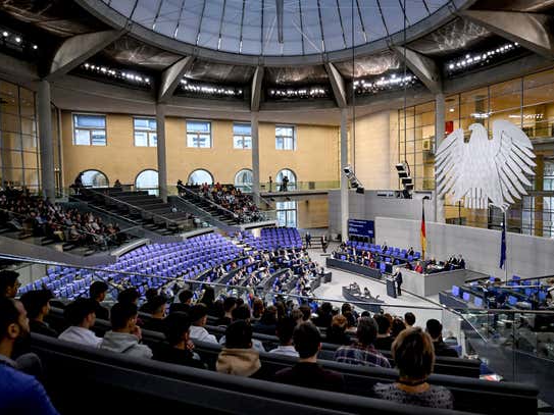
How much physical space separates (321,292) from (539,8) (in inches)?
602

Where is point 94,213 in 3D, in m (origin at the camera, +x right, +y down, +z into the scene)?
(-8.76, 0.30, 18.86)

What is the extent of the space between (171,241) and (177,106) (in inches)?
461

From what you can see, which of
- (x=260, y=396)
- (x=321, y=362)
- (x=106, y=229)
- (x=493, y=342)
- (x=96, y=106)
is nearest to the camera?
(x=260, y=396)

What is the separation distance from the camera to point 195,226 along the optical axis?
22.3 meters

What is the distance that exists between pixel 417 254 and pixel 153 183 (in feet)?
68.0

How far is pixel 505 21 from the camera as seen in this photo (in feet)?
49.9

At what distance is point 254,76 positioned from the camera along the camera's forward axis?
26521 millimetres

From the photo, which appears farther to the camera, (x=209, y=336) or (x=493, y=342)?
(x=493, y=342)

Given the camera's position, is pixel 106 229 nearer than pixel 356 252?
Yes

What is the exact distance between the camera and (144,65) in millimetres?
24185

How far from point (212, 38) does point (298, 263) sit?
47.1 feet

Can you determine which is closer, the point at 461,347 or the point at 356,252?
the point at 461,347

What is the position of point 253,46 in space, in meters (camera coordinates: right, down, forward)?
(-1.47, -10.24, 24.44)

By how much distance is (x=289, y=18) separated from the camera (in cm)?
2283

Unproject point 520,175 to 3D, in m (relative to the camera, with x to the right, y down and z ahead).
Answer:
(6.96, -0.90, 10.62)

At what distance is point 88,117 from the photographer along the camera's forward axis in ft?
92.5

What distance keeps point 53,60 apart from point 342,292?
1751 cm

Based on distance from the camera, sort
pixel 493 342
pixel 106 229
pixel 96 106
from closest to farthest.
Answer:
pixel 493 342, pixel 106 229, pixel 96 106

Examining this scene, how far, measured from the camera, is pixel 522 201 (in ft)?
63.8

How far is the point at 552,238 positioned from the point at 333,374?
60.9 ft

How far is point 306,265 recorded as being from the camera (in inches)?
816

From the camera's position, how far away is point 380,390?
200 cm
